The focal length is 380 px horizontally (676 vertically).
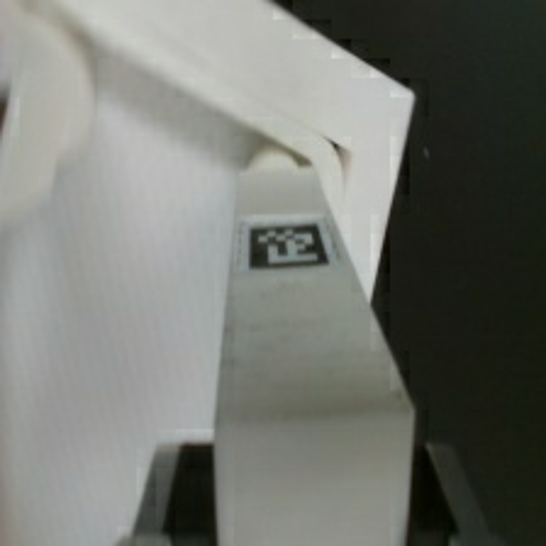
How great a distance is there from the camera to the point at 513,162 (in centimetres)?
19.8

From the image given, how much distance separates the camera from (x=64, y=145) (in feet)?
0.521

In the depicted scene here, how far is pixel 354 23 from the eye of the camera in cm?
18.3

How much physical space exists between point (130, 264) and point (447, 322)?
0.167m

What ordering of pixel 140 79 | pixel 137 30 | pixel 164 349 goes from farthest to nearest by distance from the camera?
pixel 164 349
pixel 140 79
pixel 137 30

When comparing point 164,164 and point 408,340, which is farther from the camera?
point 408,340

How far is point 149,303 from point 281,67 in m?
0.095

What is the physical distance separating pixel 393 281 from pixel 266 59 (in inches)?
3.78

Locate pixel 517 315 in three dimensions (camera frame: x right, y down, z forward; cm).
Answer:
(13.1, 1.4, 21.1)

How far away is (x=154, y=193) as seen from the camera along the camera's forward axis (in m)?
0.187

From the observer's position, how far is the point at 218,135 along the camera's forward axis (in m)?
0.185

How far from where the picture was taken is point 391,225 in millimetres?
199

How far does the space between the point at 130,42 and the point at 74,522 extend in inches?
5.91

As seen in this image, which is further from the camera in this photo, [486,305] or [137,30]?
[486,305]

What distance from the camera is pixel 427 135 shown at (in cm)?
19.3

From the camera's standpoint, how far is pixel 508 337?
21.3 centimetres

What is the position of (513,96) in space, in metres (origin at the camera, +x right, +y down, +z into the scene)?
(0.118, -0.049, 0.194)
